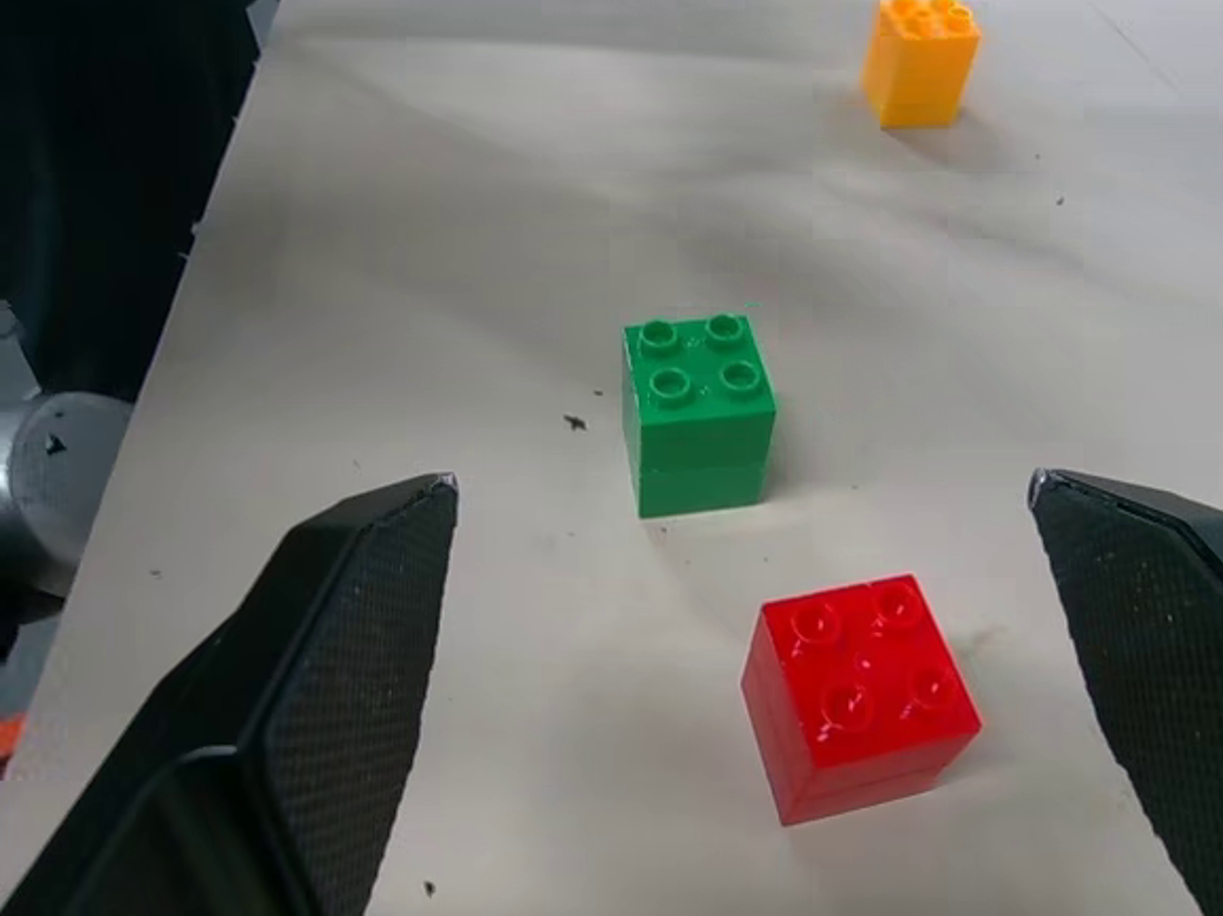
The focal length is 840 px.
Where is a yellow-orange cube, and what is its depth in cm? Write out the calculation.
Position in the image: (923, 51)
Edges: (869, 46), (970, 71)
Apparent size = √((970 - 869)² + (71 - 46)²) = 104 px
Real size ≈ 3.8 cm
Depth = focal length · real size / apparent size = 840 · 3.8 / 104 = 30.7 cm
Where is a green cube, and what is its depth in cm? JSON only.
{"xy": [701, 417], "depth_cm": 17.5}
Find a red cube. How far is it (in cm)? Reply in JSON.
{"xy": [860, 694], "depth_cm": 13.7}
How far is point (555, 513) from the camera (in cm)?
19.8
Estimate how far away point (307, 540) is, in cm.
7.4
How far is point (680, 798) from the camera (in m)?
0.157
